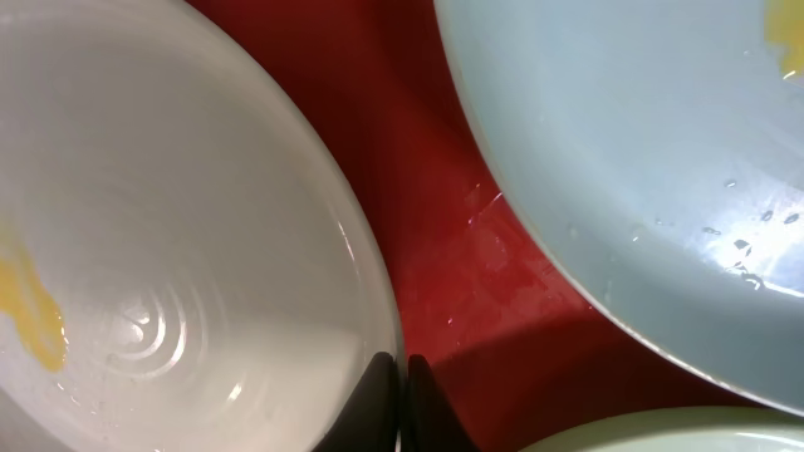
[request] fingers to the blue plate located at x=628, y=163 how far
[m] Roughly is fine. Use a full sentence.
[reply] The gap from the gripper tips to the blue plate located at x=628, y=163 is around 0.07 meters.
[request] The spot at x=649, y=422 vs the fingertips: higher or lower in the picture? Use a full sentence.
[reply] The spot at x=649, y=422 is lower in the picture.
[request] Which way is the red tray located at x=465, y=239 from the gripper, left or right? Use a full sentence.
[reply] Aligning the TCP with the red tray located at x=465, y=239 requires a shift to the right.
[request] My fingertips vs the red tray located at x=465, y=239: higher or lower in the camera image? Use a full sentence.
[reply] The fingertips are lower in the camera image.
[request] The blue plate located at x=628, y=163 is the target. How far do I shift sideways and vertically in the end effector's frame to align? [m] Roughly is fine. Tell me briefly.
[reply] Go 0.05 meters right and 0.05 meters up.
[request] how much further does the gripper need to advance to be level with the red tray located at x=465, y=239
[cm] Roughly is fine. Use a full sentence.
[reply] For the fingertips to be even with the red tray located at x=465, y=239, the arm must advance 2 centimeters.
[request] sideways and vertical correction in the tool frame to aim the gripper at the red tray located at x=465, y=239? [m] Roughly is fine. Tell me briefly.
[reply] Move the gripper 0.02 meters right and 0.03 meters up.
